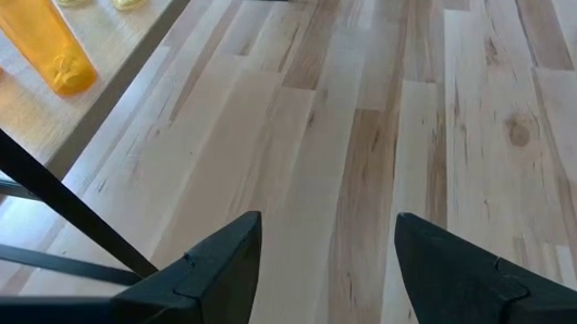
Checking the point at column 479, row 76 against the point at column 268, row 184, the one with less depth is the point at column 268, row 184.
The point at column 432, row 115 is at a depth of 34.4 centimeters.
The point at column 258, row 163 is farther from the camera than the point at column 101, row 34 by 11.9 centimeters.
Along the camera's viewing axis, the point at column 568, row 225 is 26.5 centimeters out.
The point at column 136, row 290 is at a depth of 6.1 centimeters.
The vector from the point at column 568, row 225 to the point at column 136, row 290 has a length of 32.2 centimeters.
